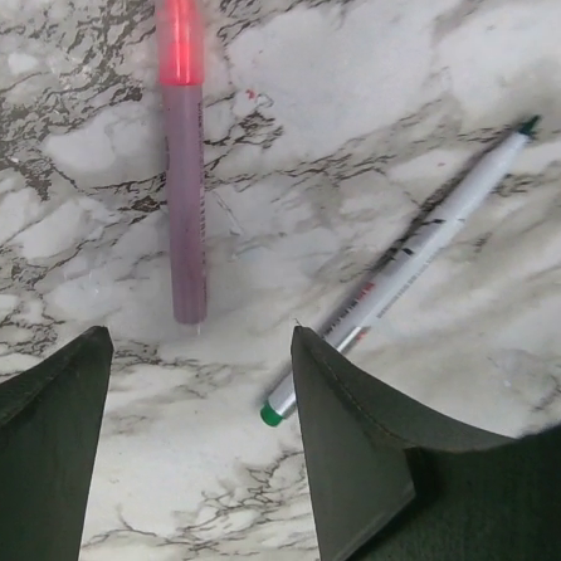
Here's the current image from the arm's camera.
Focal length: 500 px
How far off is the white pen at (444, 222) from the hand's fingertips? In cm, please.
About 8.3 cm

